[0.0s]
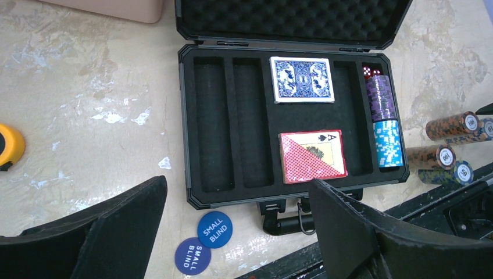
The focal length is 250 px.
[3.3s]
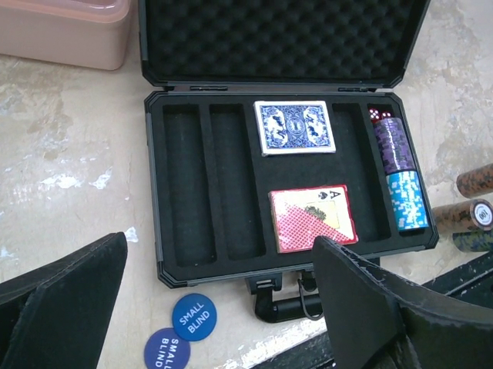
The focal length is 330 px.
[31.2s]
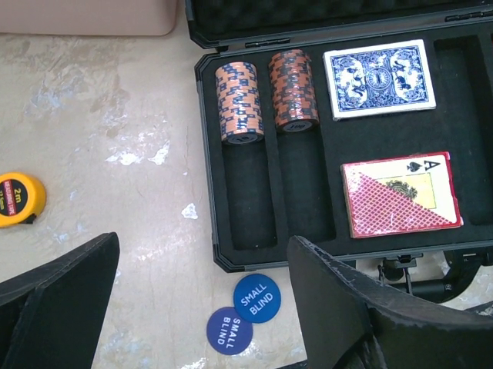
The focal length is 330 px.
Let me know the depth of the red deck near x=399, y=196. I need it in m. 0.295 metres
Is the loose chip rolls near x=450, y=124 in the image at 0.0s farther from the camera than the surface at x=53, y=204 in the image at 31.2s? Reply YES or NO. YES
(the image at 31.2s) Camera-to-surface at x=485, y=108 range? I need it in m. 0.324 metres
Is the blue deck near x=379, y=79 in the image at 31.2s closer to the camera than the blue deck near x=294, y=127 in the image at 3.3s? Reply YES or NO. YES
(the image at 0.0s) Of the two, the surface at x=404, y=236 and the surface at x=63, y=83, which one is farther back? the surface at x=63, y=83
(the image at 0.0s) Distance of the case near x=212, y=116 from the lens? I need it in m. 0.332 metres
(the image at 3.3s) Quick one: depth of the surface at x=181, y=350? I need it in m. 0.342 metres
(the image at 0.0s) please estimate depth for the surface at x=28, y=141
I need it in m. 0.303 metres
